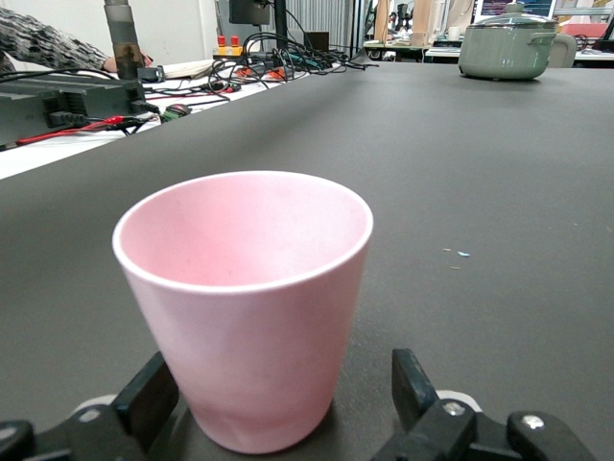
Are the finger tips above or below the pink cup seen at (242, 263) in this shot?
Below

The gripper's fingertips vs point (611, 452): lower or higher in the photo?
Higher

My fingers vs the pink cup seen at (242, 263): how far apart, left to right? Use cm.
Left: 1.7 centimetres

